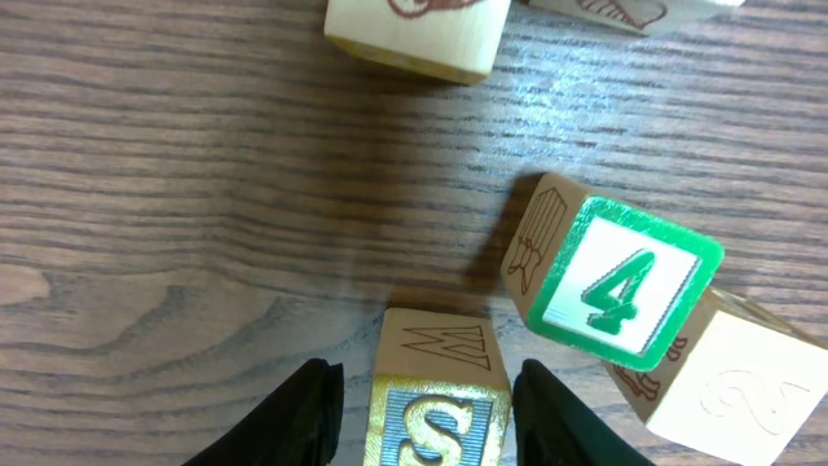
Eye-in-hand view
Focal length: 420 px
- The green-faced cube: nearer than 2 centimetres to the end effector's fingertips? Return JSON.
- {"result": false}
